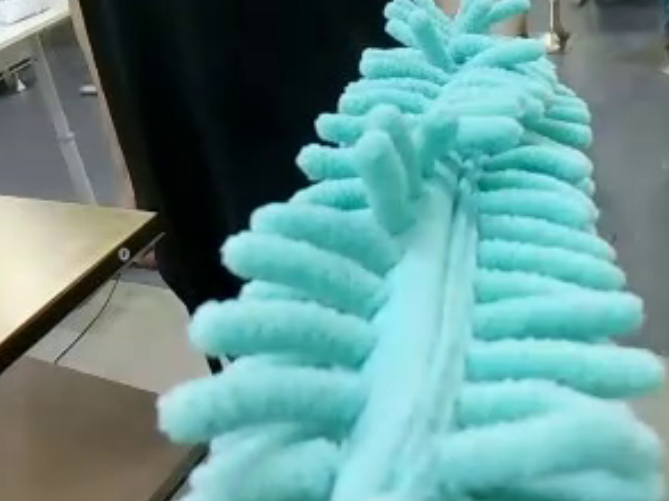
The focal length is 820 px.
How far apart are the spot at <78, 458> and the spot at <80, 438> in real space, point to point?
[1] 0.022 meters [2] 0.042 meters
1
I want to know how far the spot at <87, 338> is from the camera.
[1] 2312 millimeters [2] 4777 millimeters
1
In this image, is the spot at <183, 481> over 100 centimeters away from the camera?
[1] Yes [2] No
2
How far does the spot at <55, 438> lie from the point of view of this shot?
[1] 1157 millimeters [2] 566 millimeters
2
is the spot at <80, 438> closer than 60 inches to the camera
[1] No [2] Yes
2
